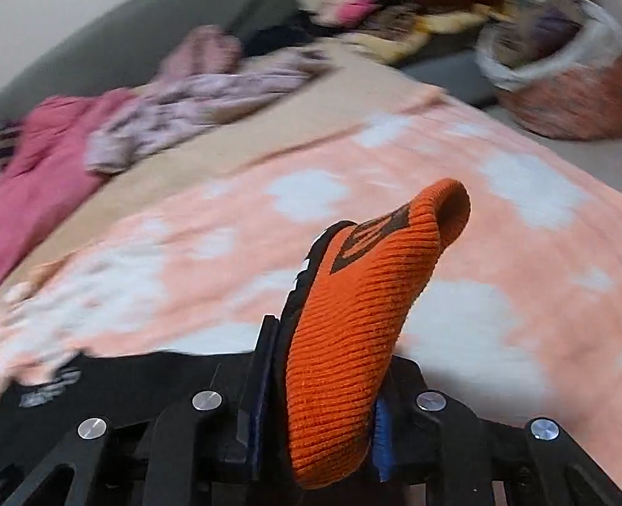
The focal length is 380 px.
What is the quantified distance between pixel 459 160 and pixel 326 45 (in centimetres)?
107.5

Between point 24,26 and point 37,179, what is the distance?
1.60 m

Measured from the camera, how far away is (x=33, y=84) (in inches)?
62.34

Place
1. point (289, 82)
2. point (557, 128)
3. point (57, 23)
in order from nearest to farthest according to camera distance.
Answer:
point (289, 82) → point (557, 128) → point (57, 23)

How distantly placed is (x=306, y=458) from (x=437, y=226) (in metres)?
0.06

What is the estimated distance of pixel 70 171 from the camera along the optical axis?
90.8 centimetres

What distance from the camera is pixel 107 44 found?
5.228 feet

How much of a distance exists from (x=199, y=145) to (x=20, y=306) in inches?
20.87

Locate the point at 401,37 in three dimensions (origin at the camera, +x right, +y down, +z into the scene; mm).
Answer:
(348, -829, 1269)

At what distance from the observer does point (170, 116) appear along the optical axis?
955 millimetres

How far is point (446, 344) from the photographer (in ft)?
0.79

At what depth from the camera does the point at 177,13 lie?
5.198 feet

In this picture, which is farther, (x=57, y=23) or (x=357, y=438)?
(x=57, y=23)

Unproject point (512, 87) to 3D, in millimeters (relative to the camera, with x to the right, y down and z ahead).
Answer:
(692, -560, 1080)

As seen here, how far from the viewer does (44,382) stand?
36.1 cm

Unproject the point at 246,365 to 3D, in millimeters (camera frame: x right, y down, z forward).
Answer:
(-16, 28, 90)

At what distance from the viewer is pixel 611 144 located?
978 mm

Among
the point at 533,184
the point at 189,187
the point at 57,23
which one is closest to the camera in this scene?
the point at 533,184

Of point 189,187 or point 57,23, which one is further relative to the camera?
point 57,23

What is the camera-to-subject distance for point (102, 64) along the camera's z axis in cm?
162.7

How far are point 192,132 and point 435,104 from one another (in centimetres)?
60.5

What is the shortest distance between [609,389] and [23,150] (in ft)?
6.91

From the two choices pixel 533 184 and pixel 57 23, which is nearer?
pixel 533 184
